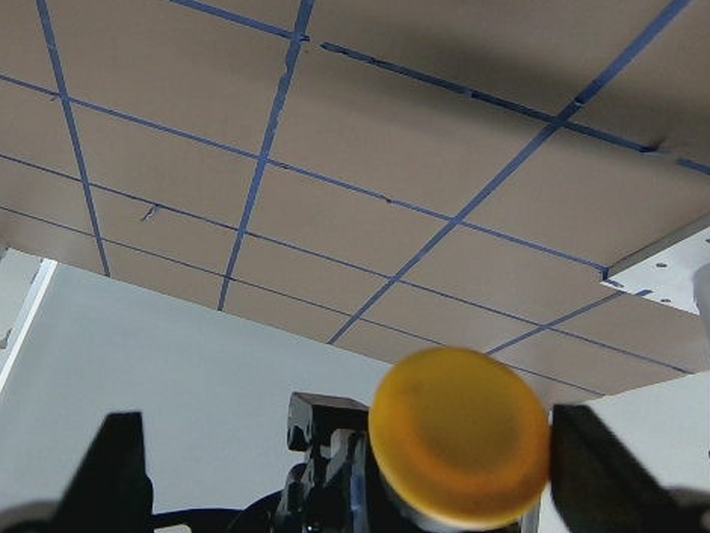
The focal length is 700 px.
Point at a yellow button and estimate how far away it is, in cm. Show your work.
Pixel: (458, 425)
Edge pixels: (370, 435), (548, 441)
Size in pixels = sqrt((548 - 370)^2 + (441 - 435)^2) = 178 px
Real size ≈ 3.5 cm
Distance from the camera = focal length * real size / size in pixels = 700 * 3.5 / 178 = 13.8 cm
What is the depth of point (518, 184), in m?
0.723
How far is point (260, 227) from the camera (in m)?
1.001
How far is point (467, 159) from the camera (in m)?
0.705
